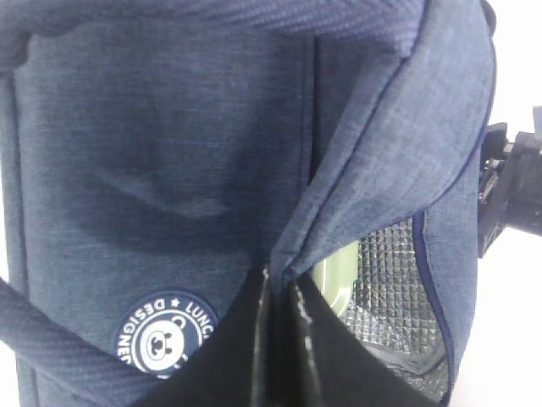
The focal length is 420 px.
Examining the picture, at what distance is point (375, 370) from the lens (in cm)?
7.1

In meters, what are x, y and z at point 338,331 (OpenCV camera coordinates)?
(0.013, 0.028, 0.084)

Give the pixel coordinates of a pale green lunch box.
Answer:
(340, 281)

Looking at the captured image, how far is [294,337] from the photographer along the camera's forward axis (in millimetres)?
90

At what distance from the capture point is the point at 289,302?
10.1 centimetres

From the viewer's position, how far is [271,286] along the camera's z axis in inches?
4.14

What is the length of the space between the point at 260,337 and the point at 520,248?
2.183ft

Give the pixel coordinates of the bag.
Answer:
[169,153]

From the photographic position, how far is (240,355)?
75 mm

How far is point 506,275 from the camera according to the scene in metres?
0.607

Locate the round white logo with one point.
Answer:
(165, 335)

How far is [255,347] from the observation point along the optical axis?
7.9cm

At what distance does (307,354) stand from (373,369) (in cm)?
1.2

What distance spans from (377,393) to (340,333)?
0.020 metres

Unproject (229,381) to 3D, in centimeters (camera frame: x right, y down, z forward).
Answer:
(-0.7, 3.0, 6.6)

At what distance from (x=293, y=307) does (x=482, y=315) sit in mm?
565

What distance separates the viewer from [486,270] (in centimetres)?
57.2
